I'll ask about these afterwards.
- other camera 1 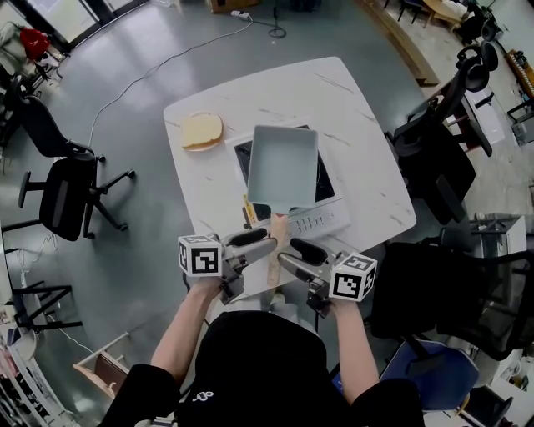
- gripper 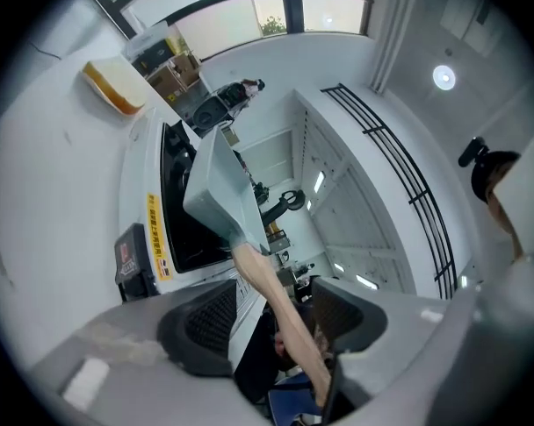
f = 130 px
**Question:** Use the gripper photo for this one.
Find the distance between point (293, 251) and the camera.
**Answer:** 17.1 ft

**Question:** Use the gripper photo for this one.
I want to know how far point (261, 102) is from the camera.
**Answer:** 8.1 ft

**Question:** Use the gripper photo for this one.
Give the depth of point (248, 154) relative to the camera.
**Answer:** 13.1 ft

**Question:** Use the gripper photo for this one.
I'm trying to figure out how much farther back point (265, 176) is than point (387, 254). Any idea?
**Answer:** 10.8 ft

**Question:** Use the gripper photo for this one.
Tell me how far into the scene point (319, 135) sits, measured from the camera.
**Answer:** 9.5 ft

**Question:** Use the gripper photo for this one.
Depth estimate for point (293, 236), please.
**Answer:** 17.5 ft

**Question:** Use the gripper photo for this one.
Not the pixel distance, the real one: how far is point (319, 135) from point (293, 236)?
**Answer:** 12.4 ft

